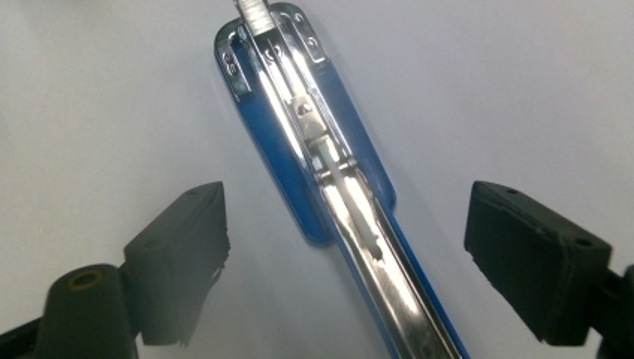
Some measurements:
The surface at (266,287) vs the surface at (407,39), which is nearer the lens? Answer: surface at (266,287)
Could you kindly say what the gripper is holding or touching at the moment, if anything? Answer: The gripper doesn't appear to be holding or touching anything.
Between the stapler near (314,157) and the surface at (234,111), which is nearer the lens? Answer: stapler near (314,157)
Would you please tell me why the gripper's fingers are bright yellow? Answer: They're actually dark grey, not yellow.
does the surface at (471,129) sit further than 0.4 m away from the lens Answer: nope
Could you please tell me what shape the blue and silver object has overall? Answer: Long and narrow, with rounded corners
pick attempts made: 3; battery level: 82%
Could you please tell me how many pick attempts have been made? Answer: There have been 3 pick attempts made.
